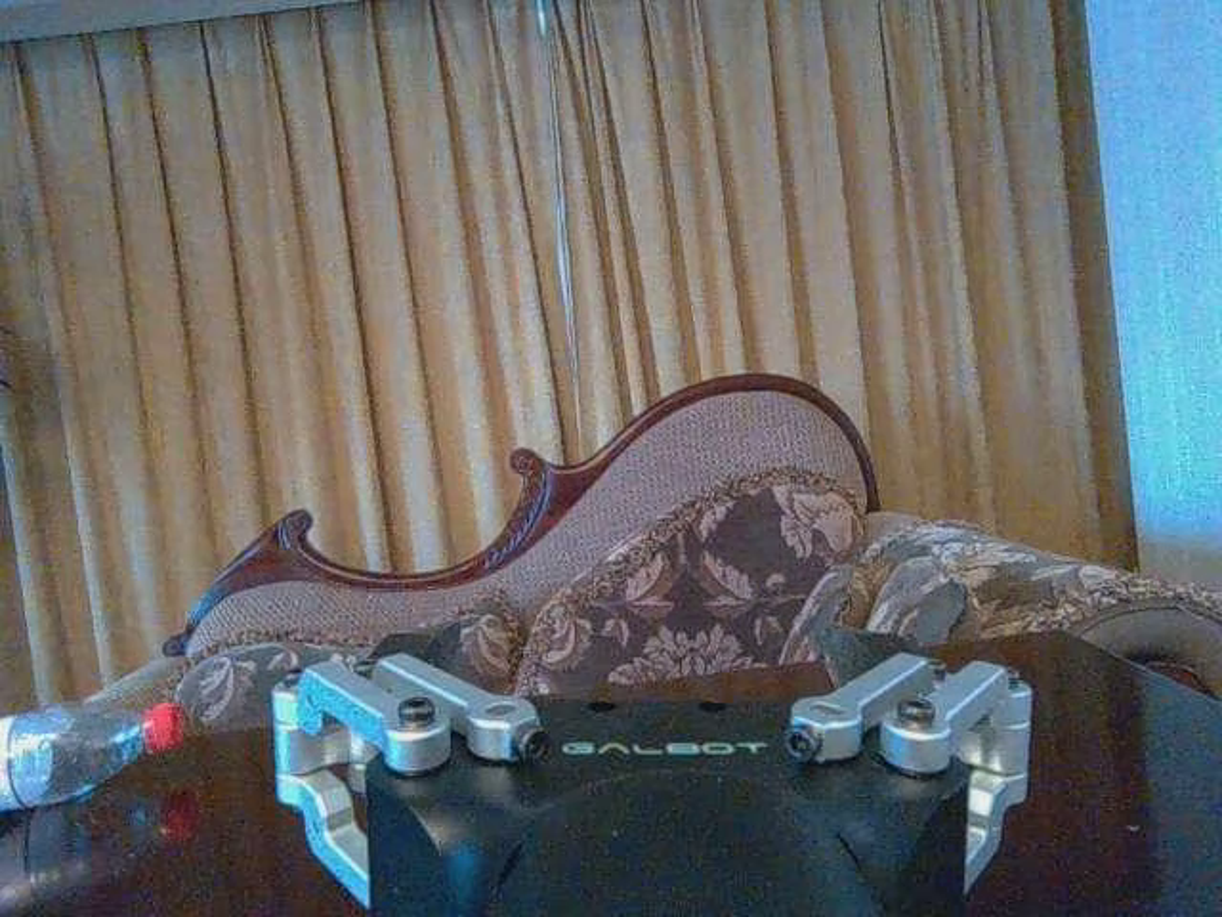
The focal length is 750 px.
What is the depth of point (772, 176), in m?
2.28
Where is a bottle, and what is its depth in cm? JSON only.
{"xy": [62, 749], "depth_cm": 48.9}
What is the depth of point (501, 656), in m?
1.54
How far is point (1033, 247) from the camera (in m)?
2.30
